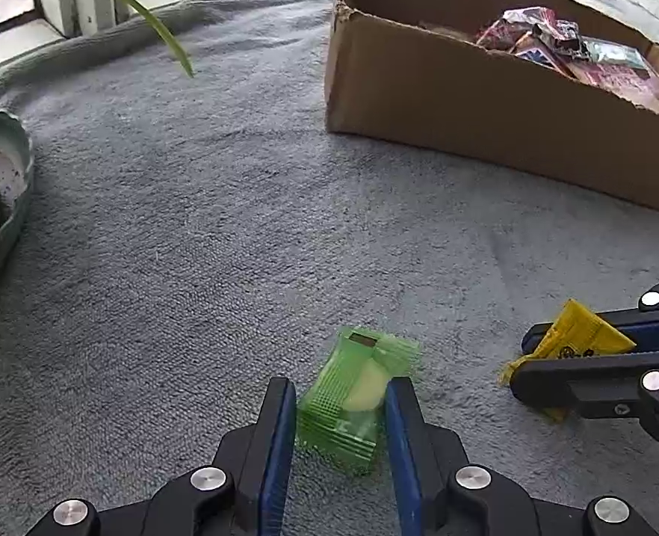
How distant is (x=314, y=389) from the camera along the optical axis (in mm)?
127

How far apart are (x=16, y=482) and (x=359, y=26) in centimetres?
20.6

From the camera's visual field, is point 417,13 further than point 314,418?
Yes

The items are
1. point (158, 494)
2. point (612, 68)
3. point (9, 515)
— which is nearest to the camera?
point (158, 494)

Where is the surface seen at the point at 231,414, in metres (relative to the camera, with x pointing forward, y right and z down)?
(0.130, -0.029, 0.043)

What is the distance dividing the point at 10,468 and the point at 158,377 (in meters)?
0.059

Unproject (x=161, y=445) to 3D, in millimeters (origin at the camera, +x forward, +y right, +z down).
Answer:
(120, -49, 51)

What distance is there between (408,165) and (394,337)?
9.8 cm

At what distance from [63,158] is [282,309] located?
0.133 m

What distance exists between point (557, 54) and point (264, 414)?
0.889 ft

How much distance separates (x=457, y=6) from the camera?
0.976 feet

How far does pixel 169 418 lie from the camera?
126mm

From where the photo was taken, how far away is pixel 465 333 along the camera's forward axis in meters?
0.157

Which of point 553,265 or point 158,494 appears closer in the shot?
point 158,494

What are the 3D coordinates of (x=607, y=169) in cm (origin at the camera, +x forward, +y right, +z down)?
(20.8, 14.6, -5.3)

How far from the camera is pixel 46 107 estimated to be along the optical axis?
209mm

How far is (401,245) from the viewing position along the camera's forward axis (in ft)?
0.587

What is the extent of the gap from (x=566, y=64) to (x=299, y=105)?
169 mm

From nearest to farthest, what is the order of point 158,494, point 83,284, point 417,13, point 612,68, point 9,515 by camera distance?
point 158,494 → point 9,515 → point 83,284 → point 612,68 → point 417,13

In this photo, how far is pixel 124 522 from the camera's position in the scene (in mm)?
68

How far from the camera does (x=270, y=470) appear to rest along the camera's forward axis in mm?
83

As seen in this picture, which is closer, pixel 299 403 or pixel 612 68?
pixel 299 403

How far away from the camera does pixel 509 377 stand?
0.145 metres
